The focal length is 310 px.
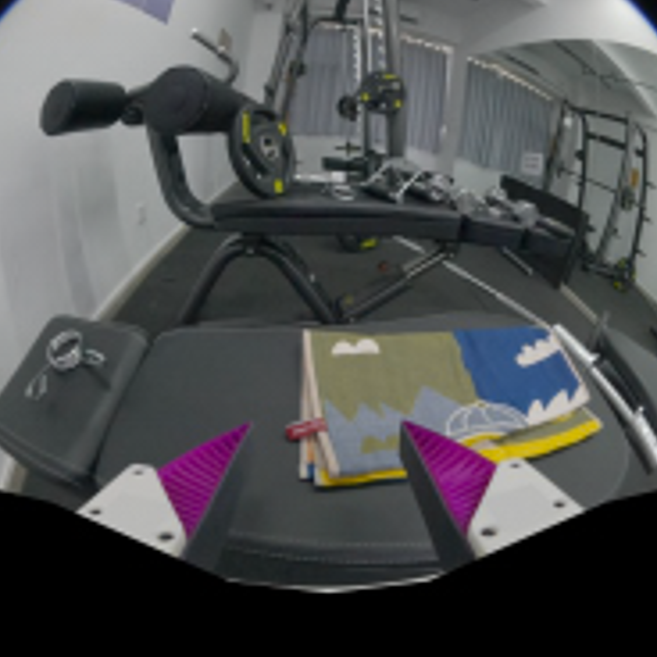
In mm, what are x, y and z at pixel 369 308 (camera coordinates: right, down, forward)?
(131, -62, 990)

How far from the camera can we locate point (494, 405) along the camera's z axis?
29.4 cm

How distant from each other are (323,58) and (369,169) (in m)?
2.824

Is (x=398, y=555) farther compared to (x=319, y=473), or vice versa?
(x=319, y=473)

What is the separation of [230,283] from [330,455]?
4.719 ft

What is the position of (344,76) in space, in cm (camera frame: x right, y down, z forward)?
(22.5, -348.2, 328.7)

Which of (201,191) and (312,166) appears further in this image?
(312,166)

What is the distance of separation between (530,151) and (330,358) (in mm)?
5856

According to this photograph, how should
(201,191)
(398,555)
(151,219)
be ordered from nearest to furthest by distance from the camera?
(398,555)
(151,219)
(201,191)

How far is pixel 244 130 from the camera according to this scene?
0.581 meters

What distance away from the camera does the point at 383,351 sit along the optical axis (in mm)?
361

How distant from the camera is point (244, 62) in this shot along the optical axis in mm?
2504

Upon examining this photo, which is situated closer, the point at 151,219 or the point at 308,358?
the point at 308,358

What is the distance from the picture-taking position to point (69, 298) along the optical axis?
0.850 meters

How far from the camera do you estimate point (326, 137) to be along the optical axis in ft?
12.649

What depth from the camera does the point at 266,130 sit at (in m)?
0.658

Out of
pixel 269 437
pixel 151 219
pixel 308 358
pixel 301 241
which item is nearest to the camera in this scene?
pixel 269 437

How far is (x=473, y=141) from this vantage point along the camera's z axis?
12.676ft

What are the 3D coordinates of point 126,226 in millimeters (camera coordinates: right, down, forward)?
(-996, -484, 1241)

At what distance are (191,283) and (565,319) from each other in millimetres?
2298

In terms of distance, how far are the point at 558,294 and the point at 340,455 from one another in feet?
8.204

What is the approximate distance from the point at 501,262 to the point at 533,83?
4.146 m

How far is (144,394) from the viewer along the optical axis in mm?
288
